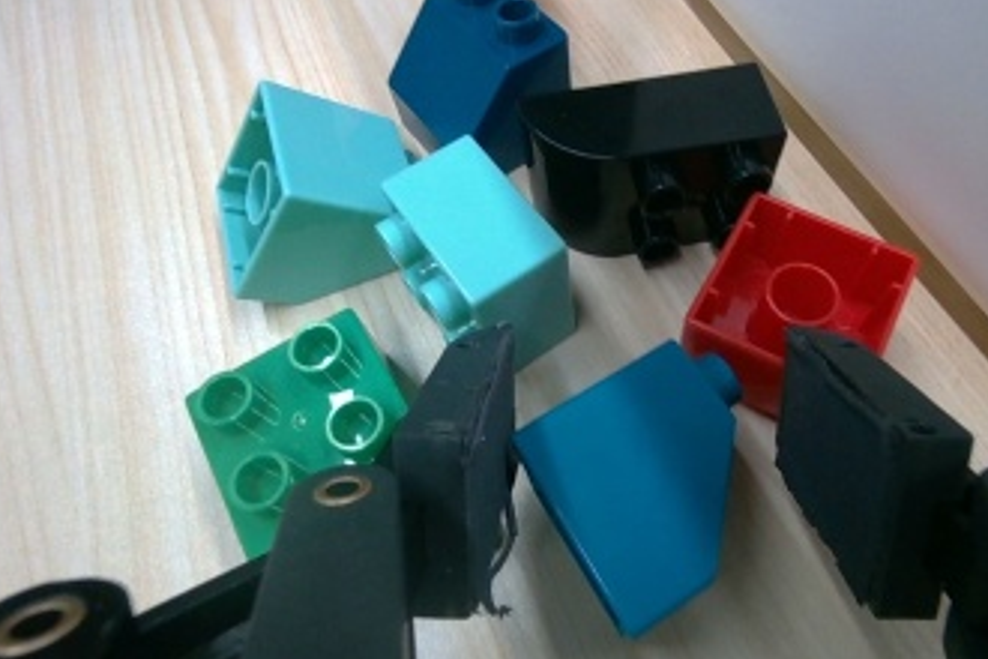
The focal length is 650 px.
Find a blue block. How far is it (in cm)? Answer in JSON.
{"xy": [639, 483], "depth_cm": 8.9}
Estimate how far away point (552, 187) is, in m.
0.129
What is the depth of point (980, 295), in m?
0.119
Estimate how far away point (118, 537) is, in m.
0.118
